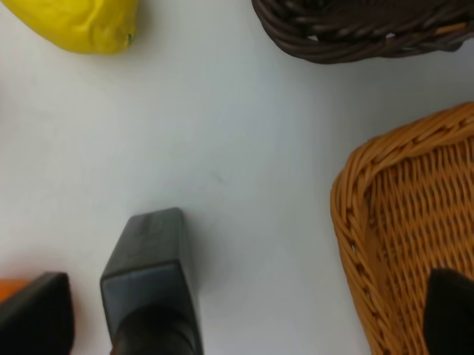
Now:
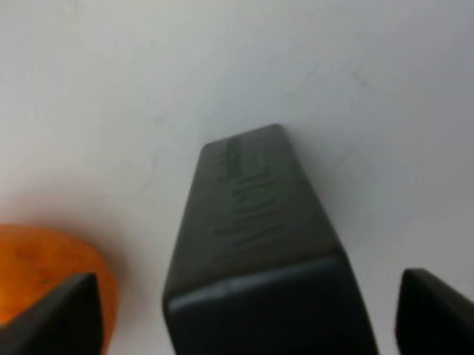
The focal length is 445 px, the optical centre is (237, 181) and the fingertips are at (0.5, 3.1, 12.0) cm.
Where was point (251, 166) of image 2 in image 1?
[154, 228]
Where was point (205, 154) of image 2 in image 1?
[129, 223]
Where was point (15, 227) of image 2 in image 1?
[7, 280]
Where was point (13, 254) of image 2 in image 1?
[7, 291]
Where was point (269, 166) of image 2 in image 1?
[163, 229]
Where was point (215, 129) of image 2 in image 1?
[137, 208]
